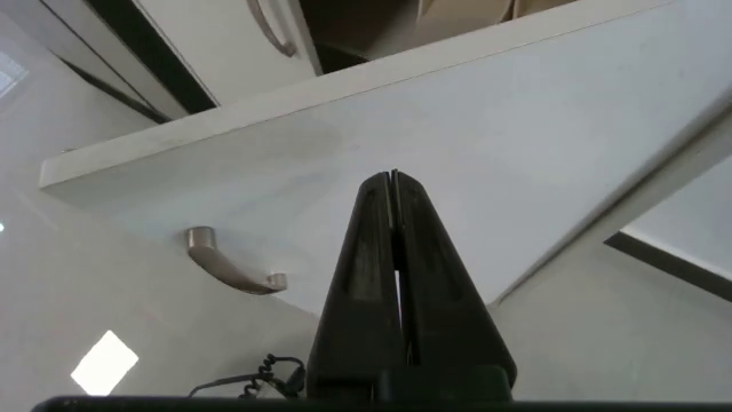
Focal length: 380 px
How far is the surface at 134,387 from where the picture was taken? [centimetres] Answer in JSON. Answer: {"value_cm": 91.4}
